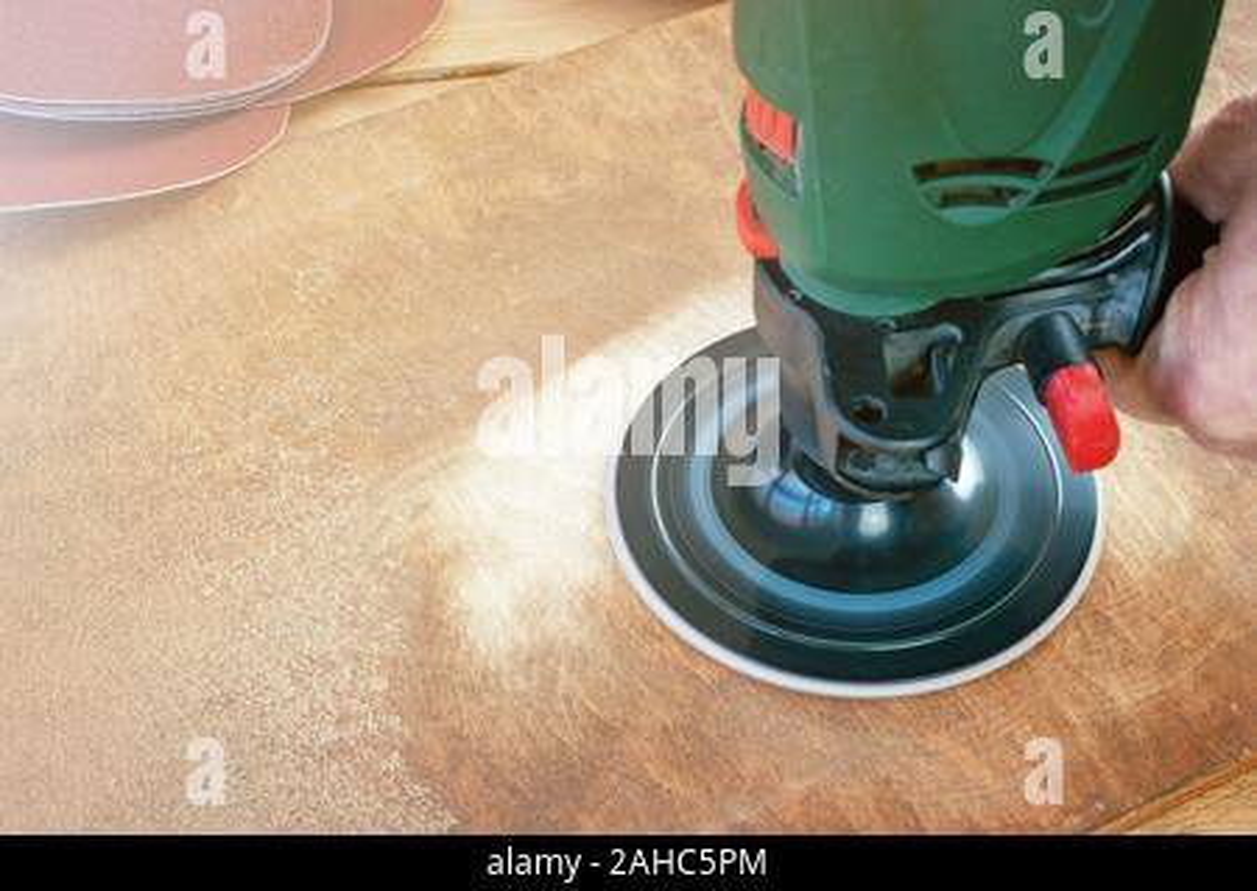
For the sandpaper disc located at x=850, y=554, the width is 13 centimetres.
